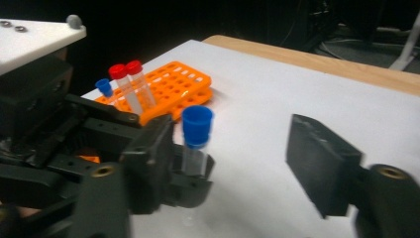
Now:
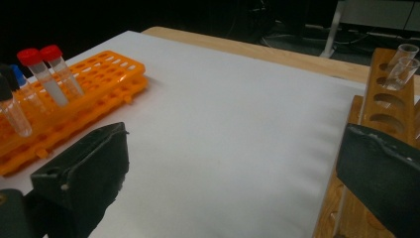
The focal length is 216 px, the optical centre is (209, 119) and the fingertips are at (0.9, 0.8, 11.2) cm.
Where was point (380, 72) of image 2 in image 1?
out of view
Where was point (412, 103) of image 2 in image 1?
out of view
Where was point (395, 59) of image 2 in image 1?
out of view
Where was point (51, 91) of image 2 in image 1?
[128, 99]
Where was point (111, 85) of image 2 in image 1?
[180, 97]
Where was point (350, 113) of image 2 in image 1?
out of view
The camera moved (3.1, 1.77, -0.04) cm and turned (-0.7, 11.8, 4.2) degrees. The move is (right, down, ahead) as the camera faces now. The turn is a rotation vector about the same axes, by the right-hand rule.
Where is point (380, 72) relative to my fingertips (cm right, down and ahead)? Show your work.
Match in image 1: out of view, so can't triangulate
Estimated depth ~ 21.5 cm
Right of the camera ~ 17.3 cm
Down from the camera ~ -4.7 cm
Offset = (right, down, depth) - fingertips = (17.3, -4.7, 21.5) - (0.9, 0.8, 11.2) = (16.4, -5.5, 10.3) cm
Between the fingers? no
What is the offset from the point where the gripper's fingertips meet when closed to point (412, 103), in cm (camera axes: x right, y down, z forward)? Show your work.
Match in image 1: out of view, so can't triangulate
Estimated depth ~ 18.2 cm
Right of the camera ~ 17.3 cm
Down from the camera ~ -1.3 cm
Offset = (right, down, depth) - fingertips = (17.3, -1.3, 18.2) - (0.9, 0.8, 11.2) = (16.4, -2.1, 7.0) cm
Between the fingers? no
